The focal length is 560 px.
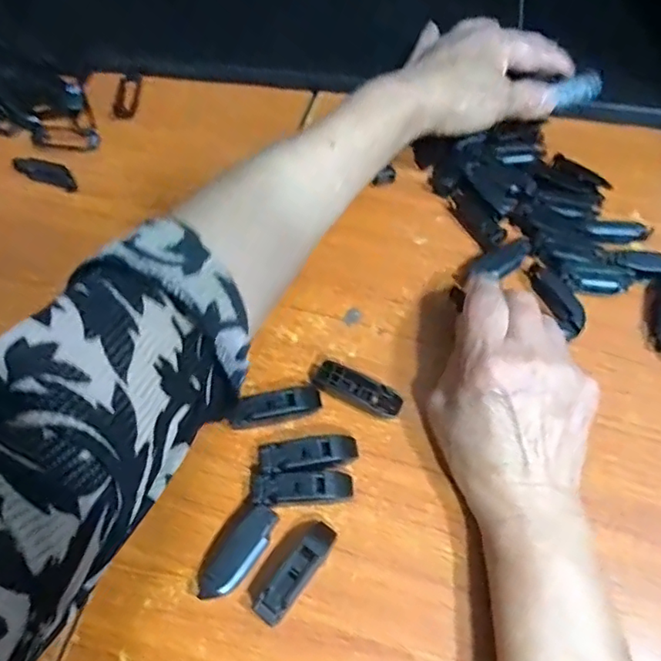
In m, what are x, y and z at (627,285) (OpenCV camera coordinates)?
(0.199, -0.030, 0.375)

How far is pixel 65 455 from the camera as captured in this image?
0.18 m

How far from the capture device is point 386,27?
2.295ft

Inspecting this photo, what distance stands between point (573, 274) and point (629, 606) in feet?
0.65

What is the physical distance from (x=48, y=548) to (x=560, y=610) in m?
0.22

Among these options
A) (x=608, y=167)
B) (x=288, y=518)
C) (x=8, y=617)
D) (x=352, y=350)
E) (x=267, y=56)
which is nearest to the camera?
(x=8, y=617)

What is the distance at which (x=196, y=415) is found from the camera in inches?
10.05

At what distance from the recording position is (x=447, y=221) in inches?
16.29

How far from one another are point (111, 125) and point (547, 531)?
0.44m

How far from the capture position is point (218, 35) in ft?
1.99

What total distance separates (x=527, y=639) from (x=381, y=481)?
0.352ft

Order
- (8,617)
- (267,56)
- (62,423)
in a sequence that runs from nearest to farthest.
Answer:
(8,617)
(62,423)
(267,56)

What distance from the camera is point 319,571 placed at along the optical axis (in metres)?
0.31

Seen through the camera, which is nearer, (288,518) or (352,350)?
(288,518)

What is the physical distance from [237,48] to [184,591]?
56.2cm

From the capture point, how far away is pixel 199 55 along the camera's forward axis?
60.7cm

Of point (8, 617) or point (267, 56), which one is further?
point (267, 56)

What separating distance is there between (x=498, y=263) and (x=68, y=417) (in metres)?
0.29

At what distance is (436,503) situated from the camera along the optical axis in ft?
1.05

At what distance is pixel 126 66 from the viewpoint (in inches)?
22.31

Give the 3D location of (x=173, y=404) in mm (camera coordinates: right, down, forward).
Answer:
(-65, 31, 234)

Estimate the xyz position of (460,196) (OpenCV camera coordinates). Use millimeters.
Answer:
(95, -98, 410)

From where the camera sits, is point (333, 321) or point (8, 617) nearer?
point (8, 617)
